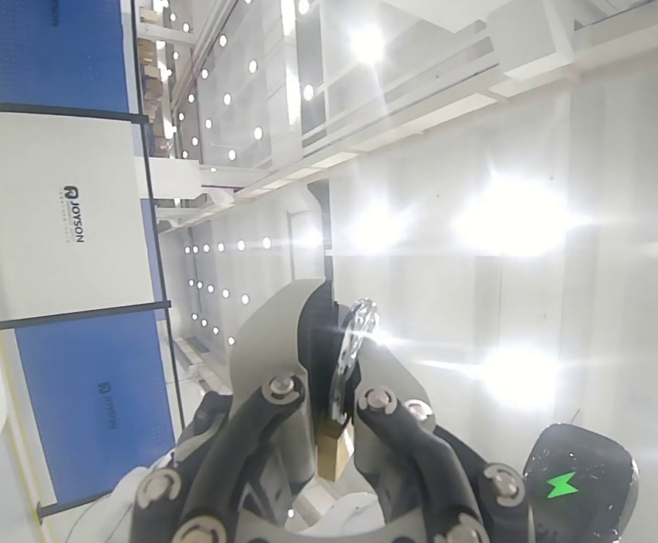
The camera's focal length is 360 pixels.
### How far back is the surface at 305,222 relative to the surface at 79,399, as seen by the camera, in m? Number only.
4.58

### What's the distance between the surface at 305,222 and the surface at 344,279, in m? Number only.
1.55

### How far away does the surface at 72,473 sit from the point where this was shot, in m? Number only.
2.61

### Is the surface at 344,279 farther from the camera than the surface at 80,362?
yep

### Can you tell how far the surface at 616,374 is from the camera, in m? Number only.
3.29

### does the surface at 8,493 sit further than 5.5 m away from the lens
nope

